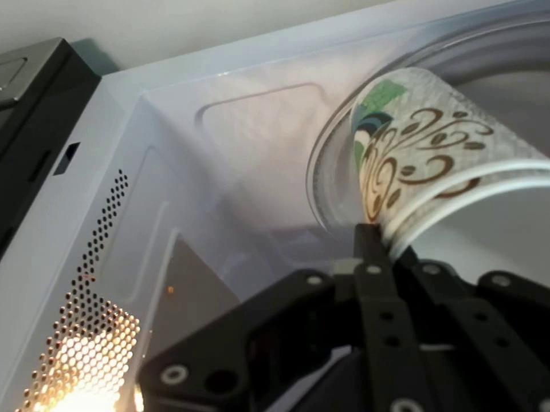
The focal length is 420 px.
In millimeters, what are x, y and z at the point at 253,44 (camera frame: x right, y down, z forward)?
(-14, -105, 273)

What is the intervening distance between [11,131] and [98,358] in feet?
0.441

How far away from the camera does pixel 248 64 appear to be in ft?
0.868

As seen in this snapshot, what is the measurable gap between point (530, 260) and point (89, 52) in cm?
31.9

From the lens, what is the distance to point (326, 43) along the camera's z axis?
25.2 centimetres

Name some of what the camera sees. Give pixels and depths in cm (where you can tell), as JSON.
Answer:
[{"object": "glass turntable", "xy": [549, 108]}, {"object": "cup", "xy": [435, 137], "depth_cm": 16.0}]

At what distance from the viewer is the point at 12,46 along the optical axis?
0.325 m

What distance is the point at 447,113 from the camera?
17.1cm

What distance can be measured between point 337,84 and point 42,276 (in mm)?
195

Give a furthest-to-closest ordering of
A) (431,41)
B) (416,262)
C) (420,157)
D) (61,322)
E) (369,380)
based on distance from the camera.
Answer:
(431,41), (61,322), (420,157), (416,262), (369,380)

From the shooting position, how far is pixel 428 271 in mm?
123

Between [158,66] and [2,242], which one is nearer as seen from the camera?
[2,242]

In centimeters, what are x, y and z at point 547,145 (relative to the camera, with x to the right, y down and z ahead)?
(18.6, -4.2, 27.7)

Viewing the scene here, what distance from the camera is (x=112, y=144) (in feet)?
0.840

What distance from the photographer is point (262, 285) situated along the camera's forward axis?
411 mm

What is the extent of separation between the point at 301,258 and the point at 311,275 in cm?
30.1

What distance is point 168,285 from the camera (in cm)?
27.7

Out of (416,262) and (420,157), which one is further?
(420,157)
